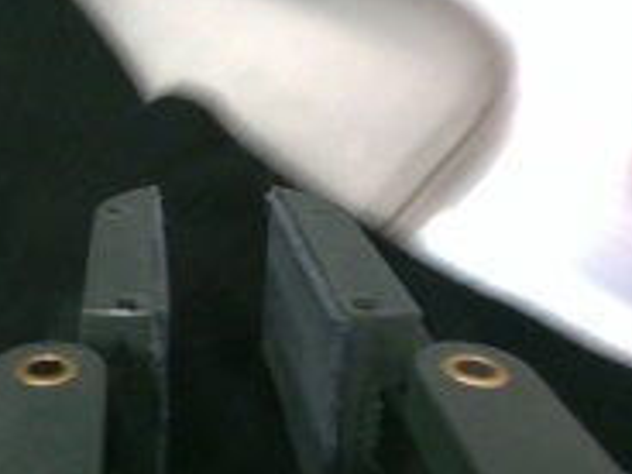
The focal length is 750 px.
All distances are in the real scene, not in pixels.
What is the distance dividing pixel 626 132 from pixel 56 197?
127 millimetres

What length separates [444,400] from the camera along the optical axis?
0.222 ft

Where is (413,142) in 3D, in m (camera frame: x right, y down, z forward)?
(0.021, -0.022, 0.179)

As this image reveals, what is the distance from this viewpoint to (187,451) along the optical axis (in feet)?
0.345

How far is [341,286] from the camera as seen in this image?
78 millimetres

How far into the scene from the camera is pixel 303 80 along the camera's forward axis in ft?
0.630

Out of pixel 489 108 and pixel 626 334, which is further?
pixel 489 108

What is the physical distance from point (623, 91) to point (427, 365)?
0.439ft

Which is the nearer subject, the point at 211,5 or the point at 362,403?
the point at 362,403

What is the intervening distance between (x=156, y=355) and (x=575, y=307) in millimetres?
107

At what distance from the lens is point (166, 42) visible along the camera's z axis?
0.203 metres

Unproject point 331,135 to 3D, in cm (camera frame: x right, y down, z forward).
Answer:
(0.3, -2.4, 18.2)

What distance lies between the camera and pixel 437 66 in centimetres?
19.1

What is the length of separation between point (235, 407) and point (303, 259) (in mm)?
36

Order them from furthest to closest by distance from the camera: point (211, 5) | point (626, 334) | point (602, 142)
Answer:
point (211, 5), point (602, 142), point (626, 334)

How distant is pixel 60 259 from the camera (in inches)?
6.10

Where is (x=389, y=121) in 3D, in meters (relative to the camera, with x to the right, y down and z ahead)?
(0.016, -0.027, 0.183)

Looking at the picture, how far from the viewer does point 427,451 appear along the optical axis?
0.217 feet

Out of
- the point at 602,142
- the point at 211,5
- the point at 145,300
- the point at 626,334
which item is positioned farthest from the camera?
the point at 211,5

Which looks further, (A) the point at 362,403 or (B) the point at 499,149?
(B) the point at 499,149

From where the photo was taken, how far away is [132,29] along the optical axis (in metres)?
0.207

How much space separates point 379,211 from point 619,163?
51 millimetres

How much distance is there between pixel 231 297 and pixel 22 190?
2.81 inches
